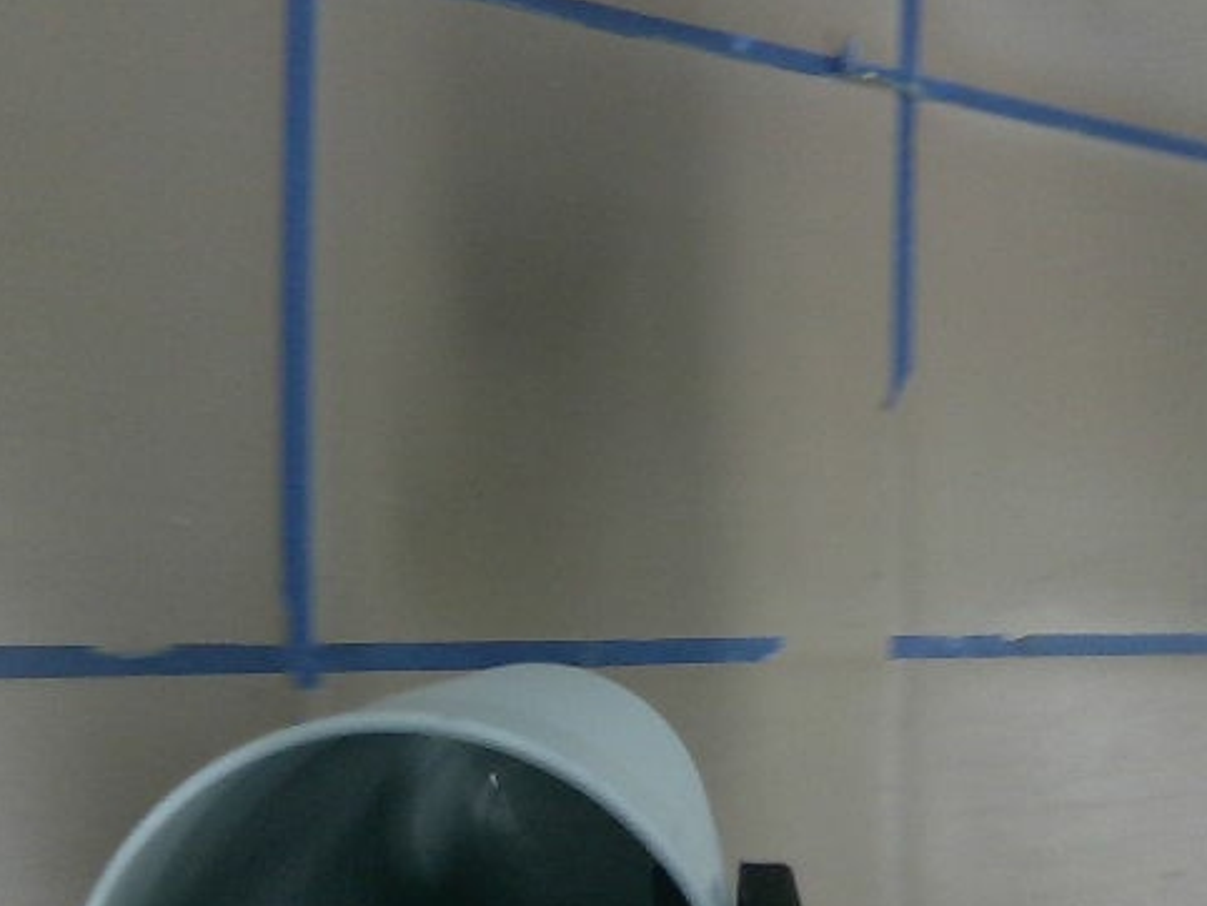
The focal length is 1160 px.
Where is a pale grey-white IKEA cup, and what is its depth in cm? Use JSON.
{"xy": [411, 867], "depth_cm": 21.5}
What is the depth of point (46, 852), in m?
0.363
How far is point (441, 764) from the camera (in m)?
0.220
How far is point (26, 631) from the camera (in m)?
0.361
